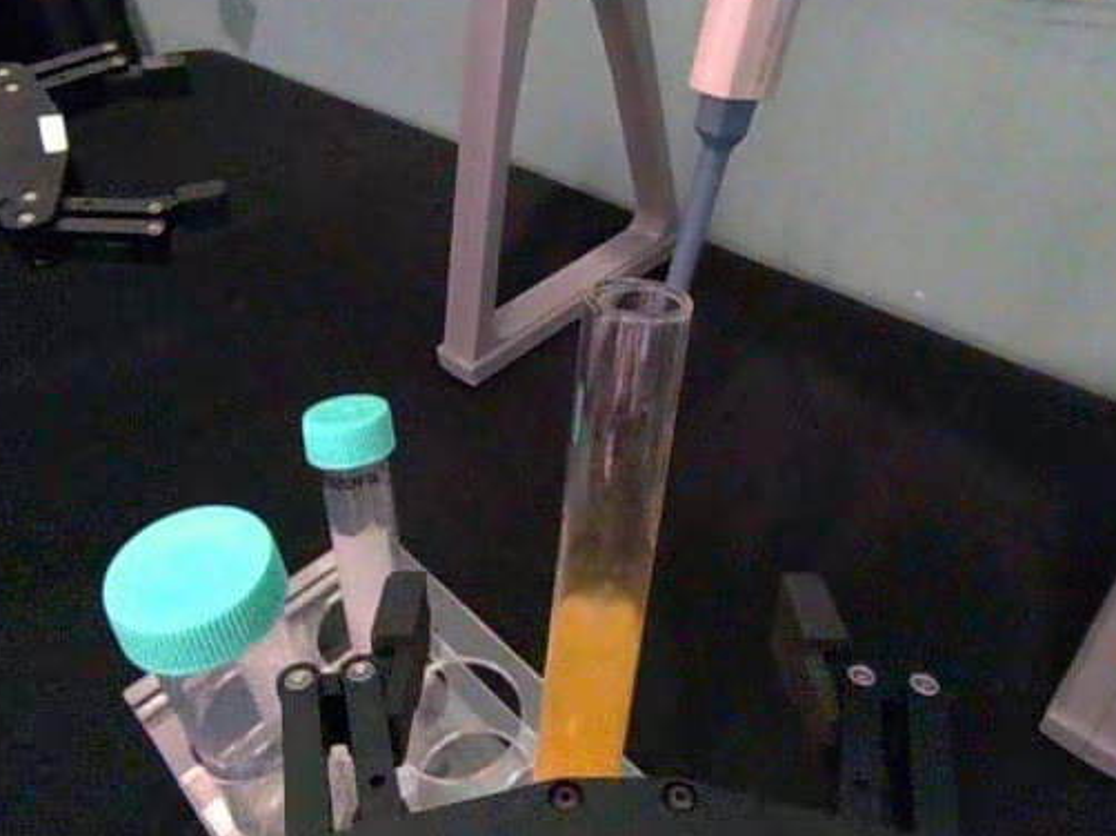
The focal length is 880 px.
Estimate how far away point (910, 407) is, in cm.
38.5
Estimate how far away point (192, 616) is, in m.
0.166
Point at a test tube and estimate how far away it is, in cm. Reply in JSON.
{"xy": [616, 479], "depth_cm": 15.2}
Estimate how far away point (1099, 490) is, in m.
0.343
